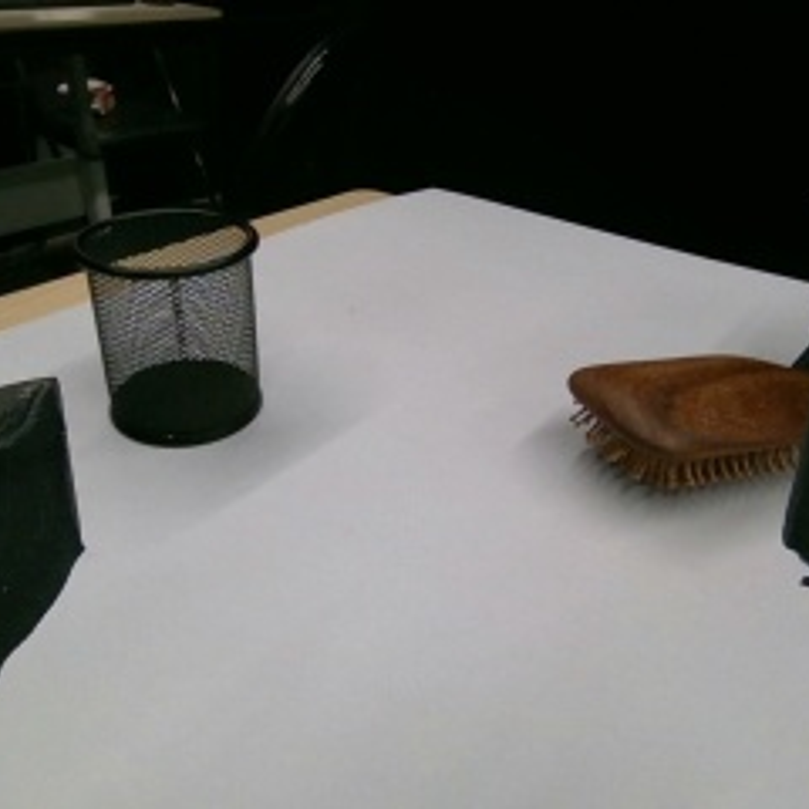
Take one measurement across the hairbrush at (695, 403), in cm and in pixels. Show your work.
Actual span ≈ 6.5 cm
Edge pixels: (692, 359), (702, 484)
Apparent span = √((702 − 692)² + (484 − 359)²) = 125 px
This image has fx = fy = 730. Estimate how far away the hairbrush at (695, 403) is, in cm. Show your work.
Depth = focal length × actual span ÷ apparent span = 730 × 6.5 ÷ 125 = 38.0 cm
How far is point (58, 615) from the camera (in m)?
0.282
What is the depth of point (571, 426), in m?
0.408
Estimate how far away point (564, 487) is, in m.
0.363
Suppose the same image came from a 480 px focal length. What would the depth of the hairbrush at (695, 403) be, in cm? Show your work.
Depth = focal length × actual span ÷ apparent span = 480 × 6.5 ÷ 125 = 25.0 cm
